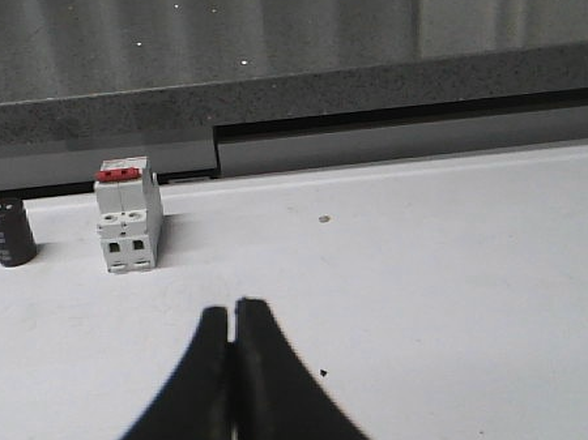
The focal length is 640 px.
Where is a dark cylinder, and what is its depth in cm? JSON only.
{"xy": [7, 221], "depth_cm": 48.0}
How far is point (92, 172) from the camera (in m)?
0.580
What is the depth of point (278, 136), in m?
0.579
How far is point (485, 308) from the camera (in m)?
0.392
